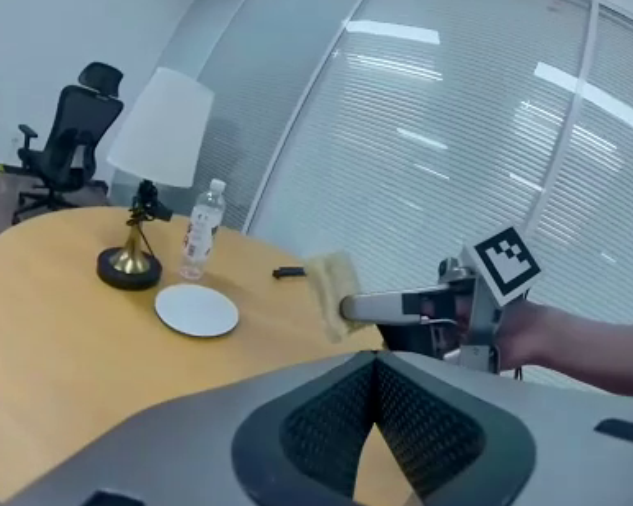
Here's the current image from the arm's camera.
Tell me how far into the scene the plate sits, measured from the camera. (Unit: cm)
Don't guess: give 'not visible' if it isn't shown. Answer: ~47.1 centimetres
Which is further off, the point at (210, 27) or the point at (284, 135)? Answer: The point at (210, 27)
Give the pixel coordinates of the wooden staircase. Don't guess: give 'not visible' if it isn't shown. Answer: not visible
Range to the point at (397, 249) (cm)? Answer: ~88.5 centimetres
